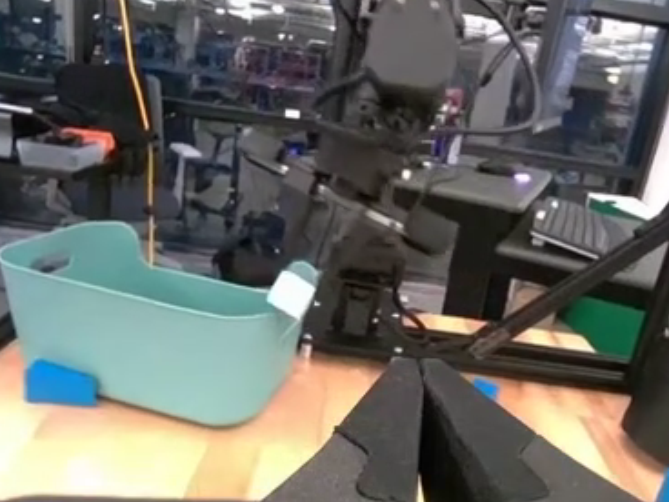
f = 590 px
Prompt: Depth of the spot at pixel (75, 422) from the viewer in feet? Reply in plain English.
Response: The depth at the spot at pixel (75, 422) is 1.7 ft.

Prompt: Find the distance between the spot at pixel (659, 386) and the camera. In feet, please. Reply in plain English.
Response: Looking through the camera, the spot at pixel (659, 386) is about 1.8 ft away.

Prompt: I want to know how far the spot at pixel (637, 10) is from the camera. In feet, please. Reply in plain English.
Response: In this image, the depth of the spot at pixel (637, 10) is roughly 10.2 ft.

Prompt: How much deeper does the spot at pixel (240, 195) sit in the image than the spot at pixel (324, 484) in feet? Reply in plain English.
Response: Relative to the camera, the spot at pixel (240, 195) is deeper than the spot at pixel (324, 484) by 11.2 ft.

